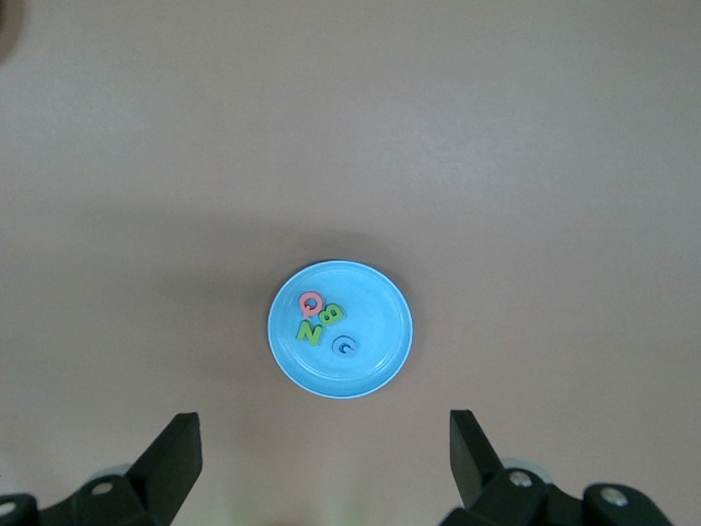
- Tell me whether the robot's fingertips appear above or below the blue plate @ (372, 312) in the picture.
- Below
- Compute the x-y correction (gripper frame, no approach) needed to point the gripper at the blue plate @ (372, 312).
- Right 4.2 cm, down 5.6 cm
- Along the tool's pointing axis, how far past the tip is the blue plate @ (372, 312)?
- 42.3 cm
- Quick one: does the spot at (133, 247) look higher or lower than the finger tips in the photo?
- Higher
